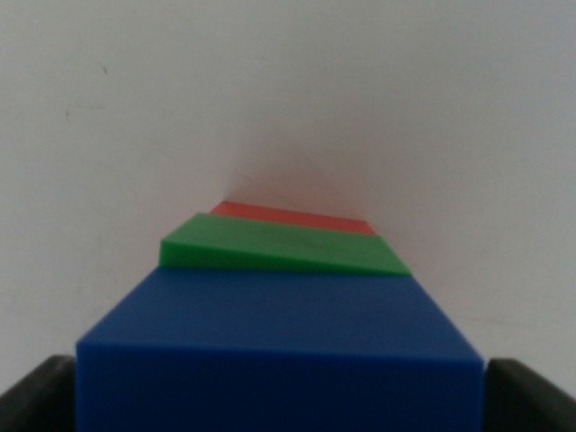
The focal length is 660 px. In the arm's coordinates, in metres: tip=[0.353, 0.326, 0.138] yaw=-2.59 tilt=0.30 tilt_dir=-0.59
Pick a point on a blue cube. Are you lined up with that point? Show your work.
Blue cube: pixel (276, 391)
Where the gripper would land: (278, 404)
Gap right in the image: about 0.001 m
Gap up in the image: about 0.010 m
Image right, in the arm's axes = (cos(yaw), sin(yaw)) = (cos(-2.59), sin(-2.59)) = (-0.852, -0.524)
Image up, in the arm's axes = (-sin(yaw), cos(yaw)) = (0.524, -0.852)
Move = gap right * image right + gap up * image up = 0.001 * (-0.852, -0.524) + 0.010 * (0.524, -0.852) = (0.004, -0.009) m
Target = tip + move = (0.353, 0.326) + (0.004, -0.009) = (0.357, 0.317) m
Length of the move = sqrt(0.004^2 + (-0.009)^2) = 0.010 m
Lined up (within 0.02 m)? 0.010 < 0.02, so yes
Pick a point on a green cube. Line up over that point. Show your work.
Green cube: pixel (284, 247)
Where the gripper would land: (278, 404)
Gap right in the image: about -0.002 m
Gap up in the image: about 0.023 m
Image right, in the arm's axes = (cos(yaw), sin(yaw)) = (cos(-2.59), sin(-2.59)) = (-0.852, -0.524)
Image up, in the arm's axes = (-sin(yaw), cos(yaw)) = (0.524, -0.852)
Move = gap right * image right + gap up * image up = -0.002 * (-0.852, -0.524) + 0.023 * (0.524, -0.852) = (0.014, -0.019) m
Target = tip + move = (0.353, 0.326) + (0.014, -0.019) = (0.367, 0.307) m
Length of the move = sqrt(0.014^2 + (-0.019)^2) = 0.024 m
Lined up before moving (within 0.02 m)? 0.024 >= 0.02, so no
